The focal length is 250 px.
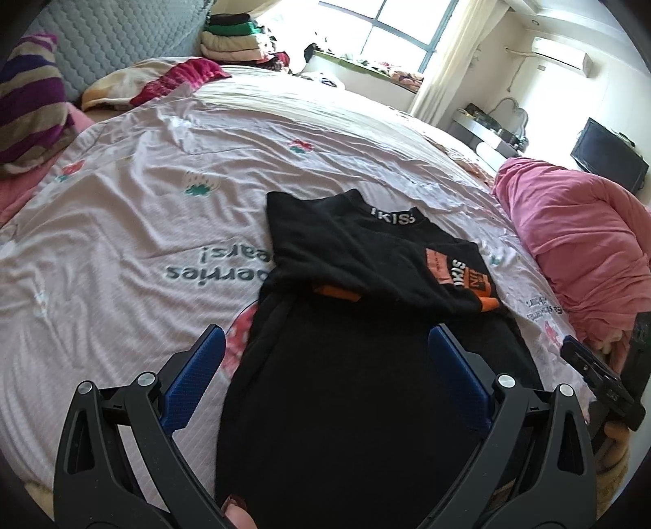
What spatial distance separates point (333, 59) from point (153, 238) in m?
2.833

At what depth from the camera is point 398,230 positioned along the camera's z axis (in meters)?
0.406

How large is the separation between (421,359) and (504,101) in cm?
354.1

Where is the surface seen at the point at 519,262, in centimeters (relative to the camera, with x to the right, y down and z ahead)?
(51.2, 0.7, 51.7)

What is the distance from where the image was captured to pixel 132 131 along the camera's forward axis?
13.91 inches

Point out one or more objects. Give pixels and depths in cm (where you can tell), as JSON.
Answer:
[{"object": "pink bundled quilt", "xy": [578, 239]}, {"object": "pale pink strawberry-print cover", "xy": [142, 212], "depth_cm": 25.7}]

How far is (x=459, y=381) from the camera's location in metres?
0.077

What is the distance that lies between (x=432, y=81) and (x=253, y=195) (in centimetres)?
293.6

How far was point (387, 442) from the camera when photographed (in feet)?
0.532

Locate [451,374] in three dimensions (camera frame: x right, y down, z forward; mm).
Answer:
(51, 46, 84)

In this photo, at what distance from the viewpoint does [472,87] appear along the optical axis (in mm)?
2192

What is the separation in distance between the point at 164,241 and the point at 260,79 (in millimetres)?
1200

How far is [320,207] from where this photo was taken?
0.356m

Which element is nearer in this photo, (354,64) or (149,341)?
(149,341)

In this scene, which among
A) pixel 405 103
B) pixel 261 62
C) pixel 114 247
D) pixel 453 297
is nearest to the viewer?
pixel 114 247

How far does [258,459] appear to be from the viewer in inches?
4.91

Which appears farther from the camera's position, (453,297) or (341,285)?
(453,297)

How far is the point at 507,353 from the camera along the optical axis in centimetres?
27.4
